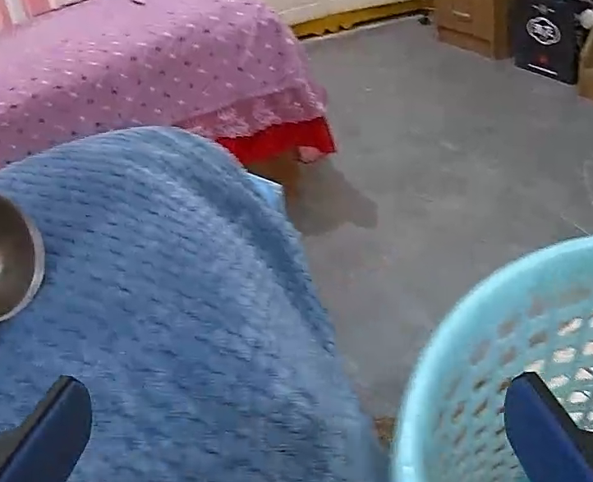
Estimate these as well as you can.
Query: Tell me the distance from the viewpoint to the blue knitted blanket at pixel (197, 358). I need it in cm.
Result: It's about 22.6 cm away.
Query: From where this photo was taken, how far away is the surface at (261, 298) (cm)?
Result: It's roughly 29.0 cm from the lens.
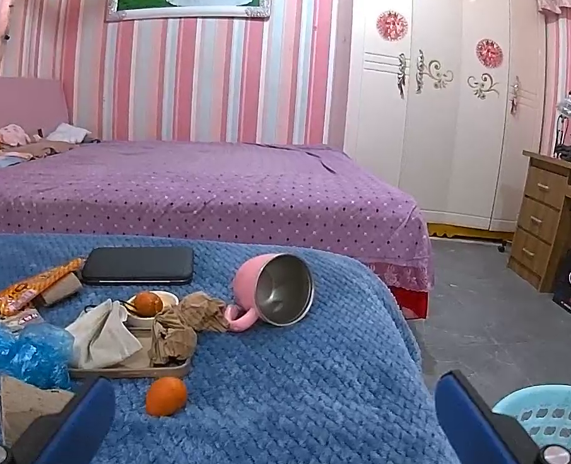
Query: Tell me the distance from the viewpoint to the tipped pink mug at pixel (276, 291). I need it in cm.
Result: It's about 45.9 cm away.
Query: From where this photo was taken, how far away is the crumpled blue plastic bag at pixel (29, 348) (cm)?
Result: It's roughly 24.0 cm from the lens.
